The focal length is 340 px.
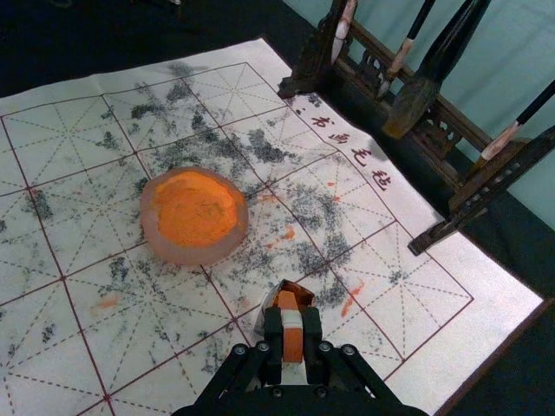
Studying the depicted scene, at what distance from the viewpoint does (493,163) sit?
28.1 centimetres

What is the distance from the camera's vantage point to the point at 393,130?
1.106 ft

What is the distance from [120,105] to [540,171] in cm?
47.5

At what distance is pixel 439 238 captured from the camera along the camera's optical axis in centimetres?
32.3

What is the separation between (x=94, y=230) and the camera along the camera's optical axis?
0.961 feet

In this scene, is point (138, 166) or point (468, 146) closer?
point (138, 166)

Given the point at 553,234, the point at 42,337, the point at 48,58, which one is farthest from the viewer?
the point at 48,58

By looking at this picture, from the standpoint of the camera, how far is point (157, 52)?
17.80 inches

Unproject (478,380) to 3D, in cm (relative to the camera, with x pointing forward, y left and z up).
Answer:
(27.1, -16.3, -13.8)

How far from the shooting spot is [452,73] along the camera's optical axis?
16.36 inches

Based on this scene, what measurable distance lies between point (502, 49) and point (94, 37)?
49.3cm

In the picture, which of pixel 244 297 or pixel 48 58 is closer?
pixel 244 297

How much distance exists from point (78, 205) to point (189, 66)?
242mm

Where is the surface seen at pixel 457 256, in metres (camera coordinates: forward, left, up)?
(0.339, -0.182, -0.048)

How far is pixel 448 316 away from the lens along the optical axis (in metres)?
0.300

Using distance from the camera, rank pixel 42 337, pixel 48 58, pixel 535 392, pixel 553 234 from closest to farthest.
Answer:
pixel 42 337
pixel 535 392
pixel 553 234
pixel 48 58

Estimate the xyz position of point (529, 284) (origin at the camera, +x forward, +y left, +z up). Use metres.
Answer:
(0.324, -0.244, -0.074)

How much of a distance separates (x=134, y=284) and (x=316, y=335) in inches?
7.21

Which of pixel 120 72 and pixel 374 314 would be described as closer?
pixel 374 314

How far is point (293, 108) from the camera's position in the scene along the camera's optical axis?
432 mm

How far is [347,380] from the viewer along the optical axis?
0.386 feet

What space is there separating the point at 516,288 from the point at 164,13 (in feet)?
1.879

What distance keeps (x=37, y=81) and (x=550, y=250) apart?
0.595 meters
